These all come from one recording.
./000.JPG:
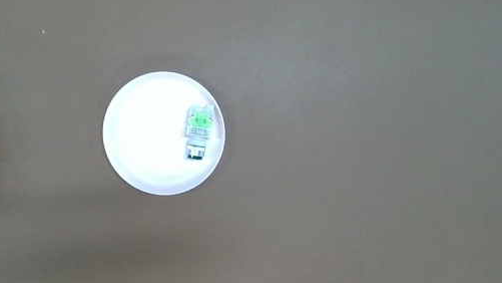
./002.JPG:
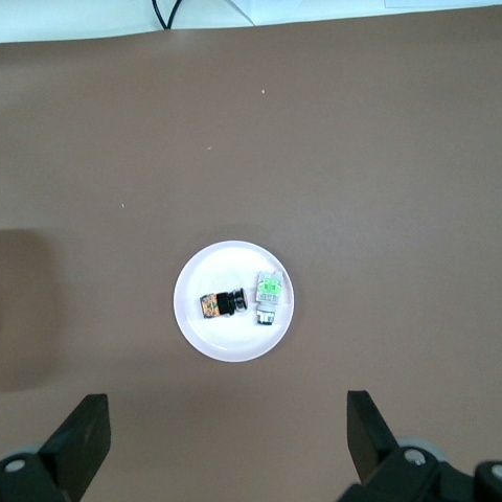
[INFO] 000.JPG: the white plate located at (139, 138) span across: 184 millimetres
